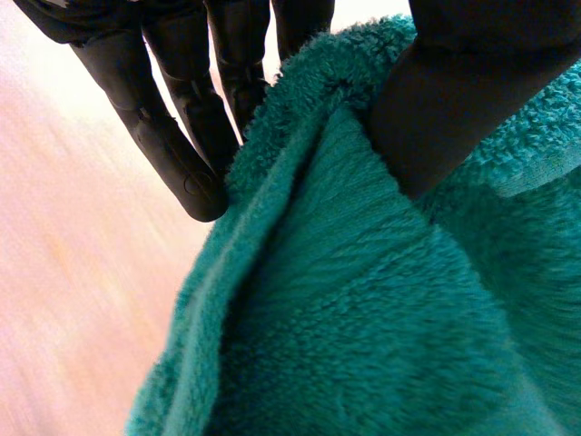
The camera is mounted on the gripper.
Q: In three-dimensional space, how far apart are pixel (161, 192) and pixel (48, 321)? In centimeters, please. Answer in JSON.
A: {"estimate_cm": 22.0}
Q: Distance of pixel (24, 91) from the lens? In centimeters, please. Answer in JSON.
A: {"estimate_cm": 50.0}
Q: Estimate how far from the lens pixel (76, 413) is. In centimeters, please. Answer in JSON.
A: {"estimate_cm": 44.1}
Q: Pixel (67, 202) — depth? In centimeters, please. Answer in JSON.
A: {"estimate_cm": 48.8}
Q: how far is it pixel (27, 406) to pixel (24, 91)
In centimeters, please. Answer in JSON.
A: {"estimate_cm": 42.0}
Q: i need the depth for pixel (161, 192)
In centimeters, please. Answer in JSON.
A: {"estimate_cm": 51.8}
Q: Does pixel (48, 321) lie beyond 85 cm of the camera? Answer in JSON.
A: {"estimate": false}
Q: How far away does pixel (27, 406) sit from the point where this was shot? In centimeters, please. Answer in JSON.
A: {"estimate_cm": 43.1}
